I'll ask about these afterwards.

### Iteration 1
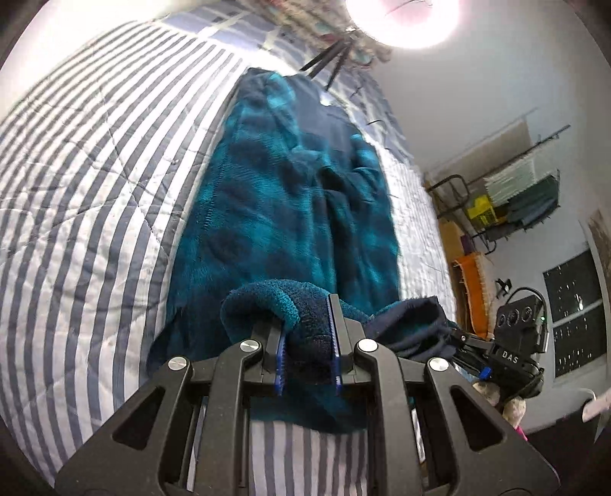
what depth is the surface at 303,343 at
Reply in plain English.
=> The image puts the surface at 303,343 at a depth of 3.8 in.

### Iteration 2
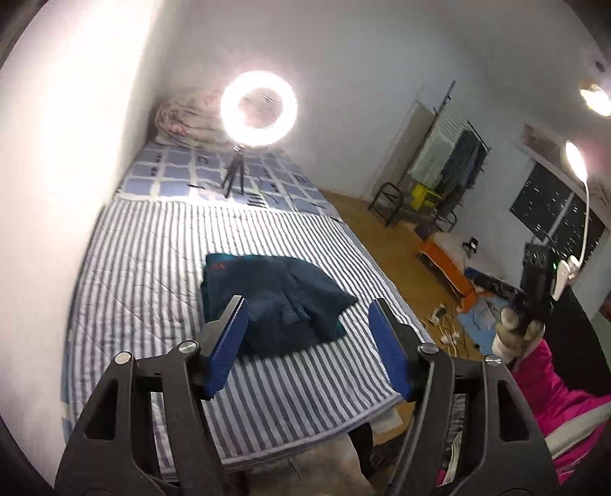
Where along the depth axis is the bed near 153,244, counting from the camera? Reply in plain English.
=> The bed near 153,244 is at a depth of 20.6 in.
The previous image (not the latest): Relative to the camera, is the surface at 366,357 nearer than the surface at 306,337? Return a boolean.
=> true
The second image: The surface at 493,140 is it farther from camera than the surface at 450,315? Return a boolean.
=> true
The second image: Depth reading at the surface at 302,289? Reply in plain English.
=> The surface at 302,289 lies at roughly 19.6 in from the camera.
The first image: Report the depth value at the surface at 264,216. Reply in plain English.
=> The camera's distance to the surface at 264,216 comes out to 8.2 in.
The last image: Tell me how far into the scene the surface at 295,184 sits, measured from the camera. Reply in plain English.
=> Relative to the camera, the surface at 295,184 sits at a depth of 50.5 in.
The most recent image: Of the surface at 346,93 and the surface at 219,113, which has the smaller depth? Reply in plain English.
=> Of the two, the surface at 346,93 and the surface at 219,113, the one nearest the camera is the surface at 219,113.
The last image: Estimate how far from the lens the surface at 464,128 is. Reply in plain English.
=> Relative to the camera, the surface at 464,128 sits at a depth of 78.9 in.
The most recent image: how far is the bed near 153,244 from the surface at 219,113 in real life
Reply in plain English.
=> The straight-line distance between the surface at 219,113 and the bed near 153,244 is 36.7 in.
